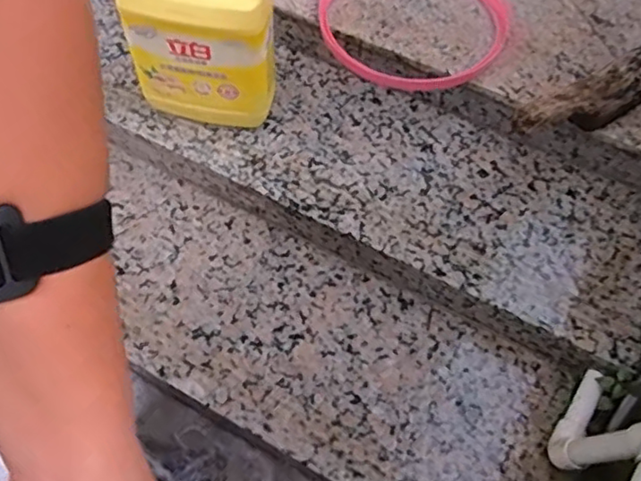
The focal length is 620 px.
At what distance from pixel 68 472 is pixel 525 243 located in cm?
61.4

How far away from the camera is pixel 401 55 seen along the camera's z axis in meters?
0.817

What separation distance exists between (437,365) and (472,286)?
10.6 cm

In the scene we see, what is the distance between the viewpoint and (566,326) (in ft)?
2.305

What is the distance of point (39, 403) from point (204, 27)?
536 mm

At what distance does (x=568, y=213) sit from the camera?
2.539 feet

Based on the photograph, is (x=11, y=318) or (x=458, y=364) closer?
(x=11, y=318)

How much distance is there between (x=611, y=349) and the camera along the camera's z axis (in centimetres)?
69.1

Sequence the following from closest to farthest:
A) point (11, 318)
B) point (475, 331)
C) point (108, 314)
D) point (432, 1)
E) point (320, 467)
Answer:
point (11, 318)
point (108, 314)
point (320, 467)
point (475, 331)
point (432, 1)

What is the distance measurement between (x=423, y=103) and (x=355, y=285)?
0.271 metres

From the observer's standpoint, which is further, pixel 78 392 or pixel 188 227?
pixel 188 227

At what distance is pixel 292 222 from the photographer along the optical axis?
82.8 cm

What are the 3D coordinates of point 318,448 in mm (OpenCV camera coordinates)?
(-3, 230, 707)

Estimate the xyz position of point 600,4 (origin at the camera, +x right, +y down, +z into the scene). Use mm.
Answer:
(386, -326, 847)

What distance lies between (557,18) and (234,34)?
450mm

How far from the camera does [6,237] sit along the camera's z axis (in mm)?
225

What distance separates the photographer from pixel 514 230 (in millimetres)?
764

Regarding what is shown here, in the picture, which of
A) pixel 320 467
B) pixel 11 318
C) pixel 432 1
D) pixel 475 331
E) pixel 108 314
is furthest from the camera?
pixel 432 1

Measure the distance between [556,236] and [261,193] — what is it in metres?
0.367

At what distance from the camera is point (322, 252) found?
826mm

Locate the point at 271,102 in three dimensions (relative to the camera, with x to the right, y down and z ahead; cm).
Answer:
(-6.7, -18.8, 83.7)

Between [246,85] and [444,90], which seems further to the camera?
[444,90]

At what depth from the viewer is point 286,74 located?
2.909 feet
